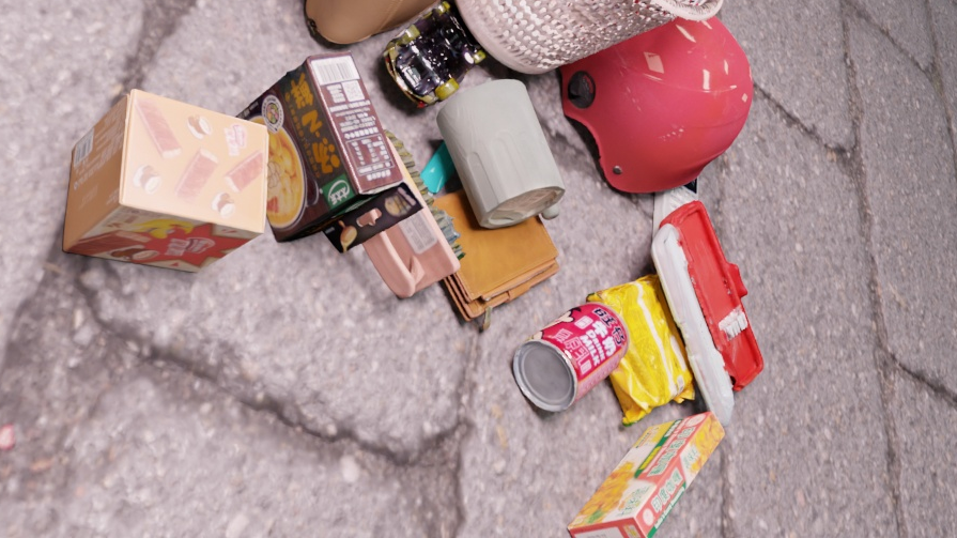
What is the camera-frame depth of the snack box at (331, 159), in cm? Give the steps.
Opposite edges: (281, 79), (347, 217)
Physical size across the view ≈ 11.2 cm
Apparent size = √((347 − 281)² + (217 − 79)²) = 153 px
Focal length ≈ 980 px
Distance from the camera = focal length × physical size ÷ apparent size = 980 × 11.2 ÷ 153 = 71.7 cm
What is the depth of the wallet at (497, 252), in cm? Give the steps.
Opposite edges: (462, 190), (462, 321)
Physical size across the view ≈ 11.4 cm
Apparent size = 321 − 190 = 131 px
Distance from the camera = focal length × physical size ÷ apparent size = 980 × 11.4 ÷ 131 = 85.3 cm
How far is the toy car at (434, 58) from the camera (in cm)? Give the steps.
Opposite edges: (395, 84), (467, 28)
Physical size across the view ≈ 8.3 cm
Apparent size = √((467 − 395)² + (84 − 28)²) = 91 px
Distance from the camera = focal length × physical size ÷ apparent size = 980 × 8.3 ÷ 91 = 89.4 cm
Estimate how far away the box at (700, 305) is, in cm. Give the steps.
Opposite edges: (657, 195), (733, 409)
Physical size across the view ≈ 23.1 cm
Apparent size = √((733 − 657)² + (409 − 195)²) = 227 px
Distance from the camera = focal length × physical size ÷ apparent size = 980 × 23.1 ÷ 227 = 99.7 cm
